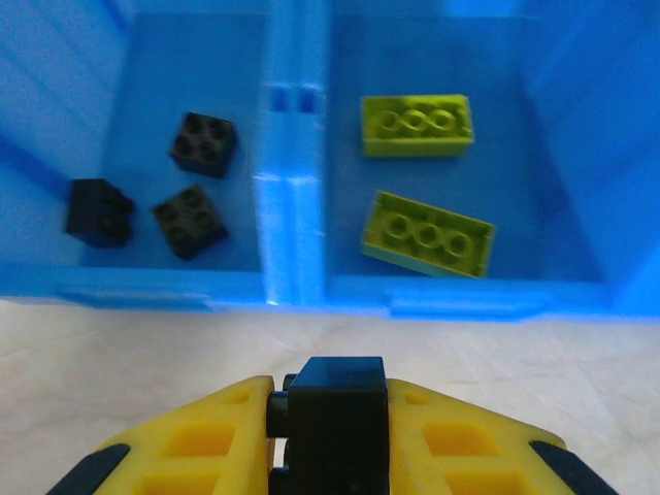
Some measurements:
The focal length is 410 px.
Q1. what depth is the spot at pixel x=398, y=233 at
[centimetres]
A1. About 21.8 cm.

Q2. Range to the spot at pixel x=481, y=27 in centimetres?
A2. That's 29.0 cm.

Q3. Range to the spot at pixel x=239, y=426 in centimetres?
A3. Somewhere near 6.9 cm.

